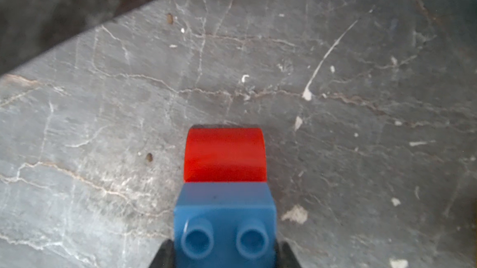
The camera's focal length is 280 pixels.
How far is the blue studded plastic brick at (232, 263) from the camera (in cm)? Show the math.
True size ≈ 2.8 cm
Edges: (176, 263), (274, 263)
Size in the image = 274 − 176 = 98 px
Distance from the camera = focal length × true size ÷ size in the image = 280 × 2.8 ÷ 98 = 8.0 cm
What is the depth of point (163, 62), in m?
0.12
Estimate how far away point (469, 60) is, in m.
0.12
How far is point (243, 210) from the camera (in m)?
0.08
